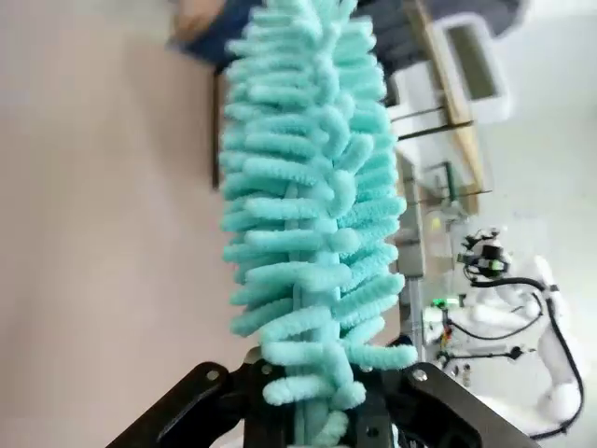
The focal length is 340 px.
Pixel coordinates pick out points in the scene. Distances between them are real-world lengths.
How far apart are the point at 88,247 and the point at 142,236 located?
76mm

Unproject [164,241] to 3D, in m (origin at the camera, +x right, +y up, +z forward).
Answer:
(-0.181, 0.000, 0.409)

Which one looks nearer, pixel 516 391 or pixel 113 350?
pixel 113 350

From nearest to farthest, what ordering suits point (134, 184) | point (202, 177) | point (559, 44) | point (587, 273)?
point (134, 184)
point (202, 177)
point (559, 44)
point (587, 273)

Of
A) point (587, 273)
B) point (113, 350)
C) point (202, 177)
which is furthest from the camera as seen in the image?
point (587, 273)

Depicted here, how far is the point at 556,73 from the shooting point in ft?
7.907

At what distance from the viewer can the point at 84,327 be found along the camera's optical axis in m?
0.297

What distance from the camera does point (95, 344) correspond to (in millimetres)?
304

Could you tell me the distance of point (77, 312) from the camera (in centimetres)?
29.4

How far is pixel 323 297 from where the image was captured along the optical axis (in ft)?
0.346

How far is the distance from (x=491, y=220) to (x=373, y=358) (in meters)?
3.730

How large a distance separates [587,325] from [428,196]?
86.96 inches

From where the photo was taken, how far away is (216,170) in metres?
0.509

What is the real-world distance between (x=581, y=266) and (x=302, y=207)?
3798mm

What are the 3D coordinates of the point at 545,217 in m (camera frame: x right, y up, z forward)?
(2.507, 0.245, 2.899)

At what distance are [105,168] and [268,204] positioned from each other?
33.8 cm

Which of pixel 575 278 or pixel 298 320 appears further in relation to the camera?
pixel 575 278

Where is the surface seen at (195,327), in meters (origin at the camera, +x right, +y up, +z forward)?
(-0.148, -0.116, 0.428)

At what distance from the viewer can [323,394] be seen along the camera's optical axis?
95mm

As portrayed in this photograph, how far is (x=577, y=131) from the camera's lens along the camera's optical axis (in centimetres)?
268.1

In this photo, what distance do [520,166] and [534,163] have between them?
0.594 feet

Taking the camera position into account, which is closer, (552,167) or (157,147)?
(157,147)

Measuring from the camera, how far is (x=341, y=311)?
10.6cm
